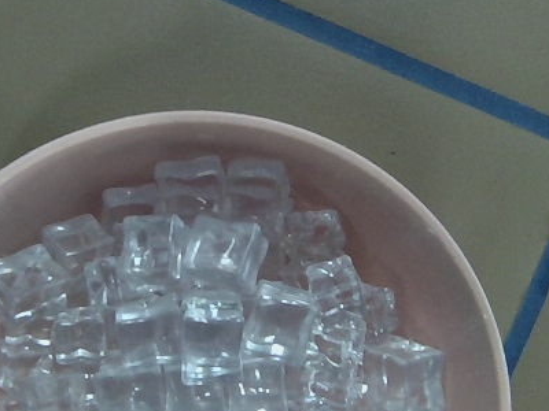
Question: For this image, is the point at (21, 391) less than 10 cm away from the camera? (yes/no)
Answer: no

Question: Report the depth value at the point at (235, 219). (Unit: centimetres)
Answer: approx. 23.1 cm

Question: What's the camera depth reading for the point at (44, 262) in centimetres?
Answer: approx. 23.4 cm

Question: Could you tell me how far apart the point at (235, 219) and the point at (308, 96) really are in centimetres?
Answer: approx. 8.9 cm

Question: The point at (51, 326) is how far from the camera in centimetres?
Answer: approx. 23.6 cm

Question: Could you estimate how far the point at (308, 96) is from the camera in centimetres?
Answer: approx. 29.4 cm

